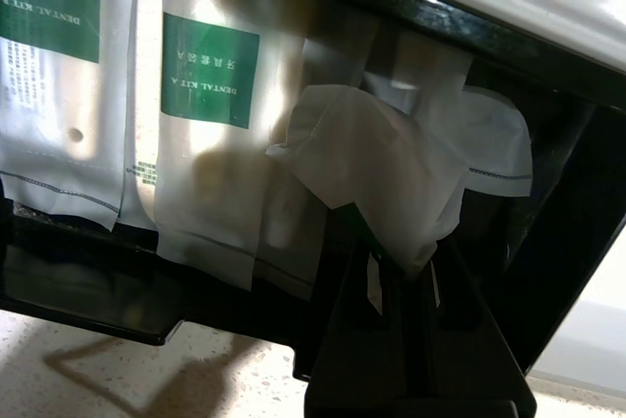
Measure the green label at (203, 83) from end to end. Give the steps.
True size ≈ 2.7 cm
Edge pixels: (199, 119), (212, 25)
Apparent size = sqrt((212 - 199)^2 + (119 - 25)^2) = 95 px
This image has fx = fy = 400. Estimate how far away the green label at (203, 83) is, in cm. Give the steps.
Depth = focal length * true size / apparent size = 400 * 2.7 / 95 = 11.4 cm
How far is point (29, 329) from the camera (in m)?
0.192
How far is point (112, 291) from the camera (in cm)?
13.7
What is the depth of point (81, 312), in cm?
12.4
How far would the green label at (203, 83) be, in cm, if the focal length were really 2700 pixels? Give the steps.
Depth = focal length * true size / apparent size = 2700 * 2.7 / 95 = 76.7 cm
